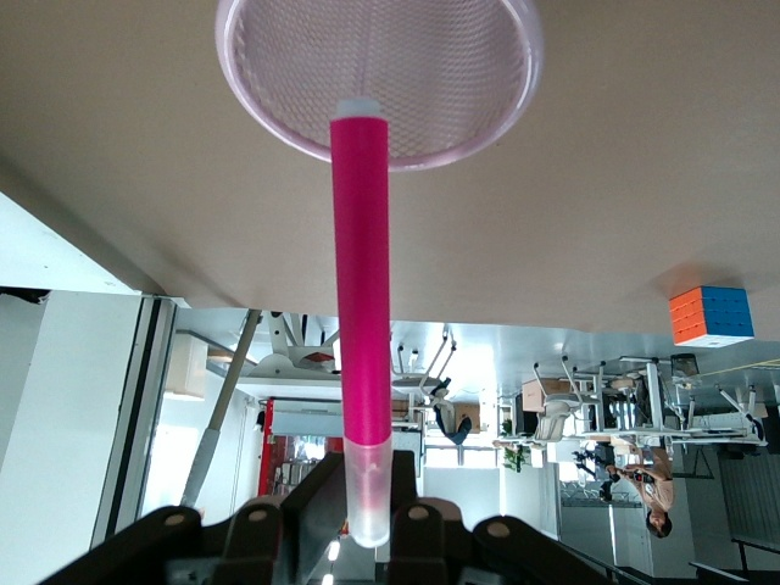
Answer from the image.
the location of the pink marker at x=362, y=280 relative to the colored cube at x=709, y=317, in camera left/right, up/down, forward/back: 373 mm to the left, 27 mm up and 413 mm back
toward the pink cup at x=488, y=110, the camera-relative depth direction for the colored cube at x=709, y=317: closer
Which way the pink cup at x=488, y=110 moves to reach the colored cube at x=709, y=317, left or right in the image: right.
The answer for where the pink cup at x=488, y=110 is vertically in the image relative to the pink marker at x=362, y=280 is up.
